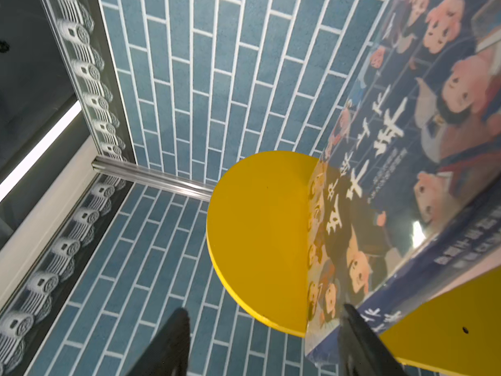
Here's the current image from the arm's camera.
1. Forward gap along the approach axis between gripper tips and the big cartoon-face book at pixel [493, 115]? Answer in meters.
0.030
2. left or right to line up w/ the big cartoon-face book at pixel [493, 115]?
right
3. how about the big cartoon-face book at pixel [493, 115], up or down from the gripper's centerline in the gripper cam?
up
